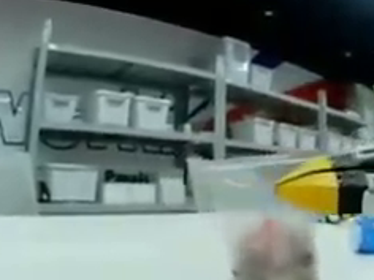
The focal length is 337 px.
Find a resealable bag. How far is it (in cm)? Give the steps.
Location: (261, 233)
Endpoints: (220, 231), (318, 218)
Size in the image = √((318 - 220)² + (231 - 218)²) = 99 px
True size ≈ 8.1 cm
Distance from the camera = focal length × true size / size in the image = 337 × 8.1 / 99 = 27.6 cm
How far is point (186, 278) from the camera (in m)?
0.439
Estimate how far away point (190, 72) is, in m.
2.910
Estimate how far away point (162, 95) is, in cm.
345.8
